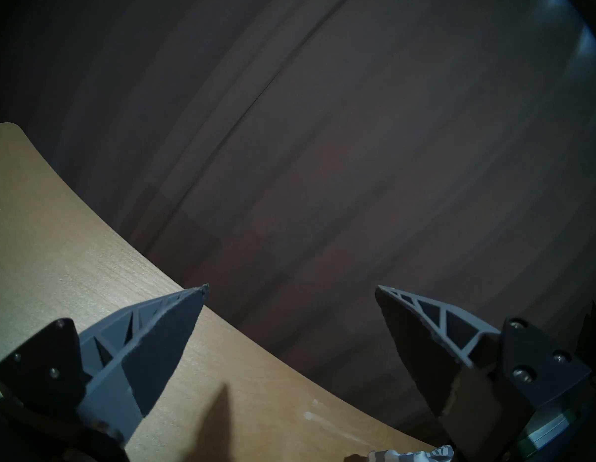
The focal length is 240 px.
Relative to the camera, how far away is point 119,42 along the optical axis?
0.603m

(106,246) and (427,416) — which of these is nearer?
(106,246)

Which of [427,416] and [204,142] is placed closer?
[204,142]

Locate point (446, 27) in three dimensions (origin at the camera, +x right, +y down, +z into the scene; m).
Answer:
(0.403, -0.546, 0.520)

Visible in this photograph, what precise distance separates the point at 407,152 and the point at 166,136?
73.3cm

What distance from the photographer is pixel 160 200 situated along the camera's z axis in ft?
2.653

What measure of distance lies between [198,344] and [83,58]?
1.044 metres

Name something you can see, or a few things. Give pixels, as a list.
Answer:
- shirt (412, 461)

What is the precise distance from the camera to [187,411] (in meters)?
0.169

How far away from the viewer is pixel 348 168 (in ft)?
2.292

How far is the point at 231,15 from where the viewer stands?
56.8 cm

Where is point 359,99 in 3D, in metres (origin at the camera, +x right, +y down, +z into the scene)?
(0.169, -0.358, 0.625)

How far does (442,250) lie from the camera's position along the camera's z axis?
0.750 m

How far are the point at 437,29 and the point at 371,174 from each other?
0.437m

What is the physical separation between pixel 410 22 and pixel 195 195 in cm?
81.7

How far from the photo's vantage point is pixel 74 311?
0.515 feet

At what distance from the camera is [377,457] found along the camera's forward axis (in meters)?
0.207

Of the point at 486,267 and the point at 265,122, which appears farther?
the point at 486,267
